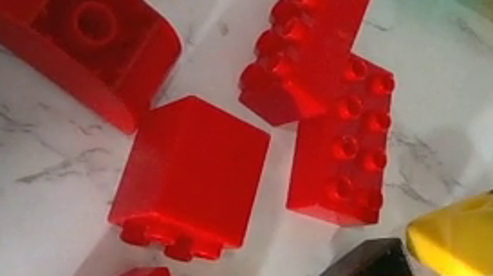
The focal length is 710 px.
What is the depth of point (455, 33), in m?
0.360
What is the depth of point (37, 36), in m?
0.195
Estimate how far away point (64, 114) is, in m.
0.217
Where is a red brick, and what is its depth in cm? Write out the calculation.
Pixel: (190, 175)
Edge pixels: (128, 159), (253, 200)
Size in pixels = sqrt((253 - 128)^2 + (200 - 159)^2) = 132 px
True size: about 4.2 cm
Depth = focal length * true size / size in pixels = 710 * 4.2 / 132 = 22.6 cm
